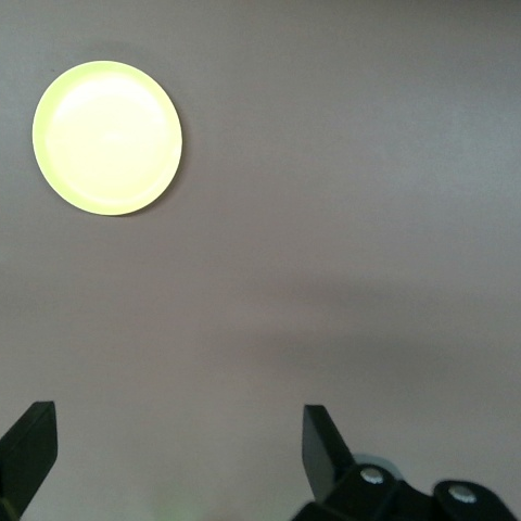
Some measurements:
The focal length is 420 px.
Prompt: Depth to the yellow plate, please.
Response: roughly 20.9 inches

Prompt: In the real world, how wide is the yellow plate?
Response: roughly 7.3 inches

